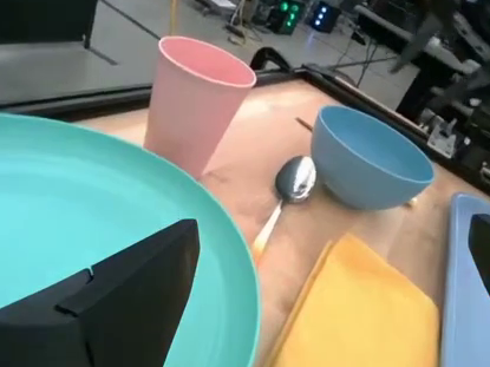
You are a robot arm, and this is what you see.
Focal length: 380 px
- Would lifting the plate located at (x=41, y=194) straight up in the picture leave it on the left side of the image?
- Yes
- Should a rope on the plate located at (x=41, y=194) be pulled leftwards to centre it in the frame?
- No
